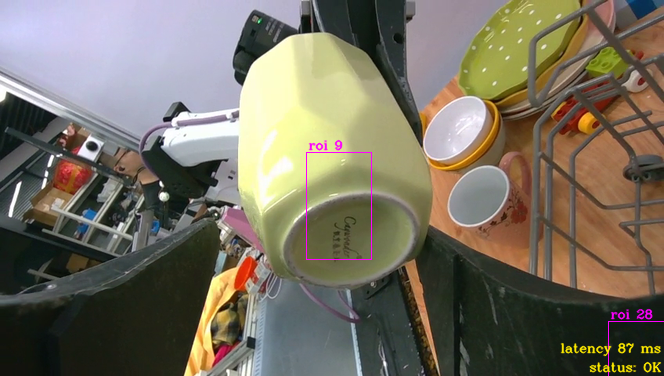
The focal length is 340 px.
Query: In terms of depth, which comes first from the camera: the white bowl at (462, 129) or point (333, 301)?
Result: The white bowl at (462, 129)
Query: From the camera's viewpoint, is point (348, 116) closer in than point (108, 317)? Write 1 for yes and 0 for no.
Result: 0
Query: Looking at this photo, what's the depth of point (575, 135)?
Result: 439 mm
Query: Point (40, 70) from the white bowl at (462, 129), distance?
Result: 869 mm
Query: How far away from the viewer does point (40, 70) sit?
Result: 720 mm
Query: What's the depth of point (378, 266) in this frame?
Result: 126 mm
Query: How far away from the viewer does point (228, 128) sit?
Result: 417 mm
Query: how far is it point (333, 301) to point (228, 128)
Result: 447 mm
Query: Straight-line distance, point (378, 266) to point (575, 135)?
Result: 449 mm
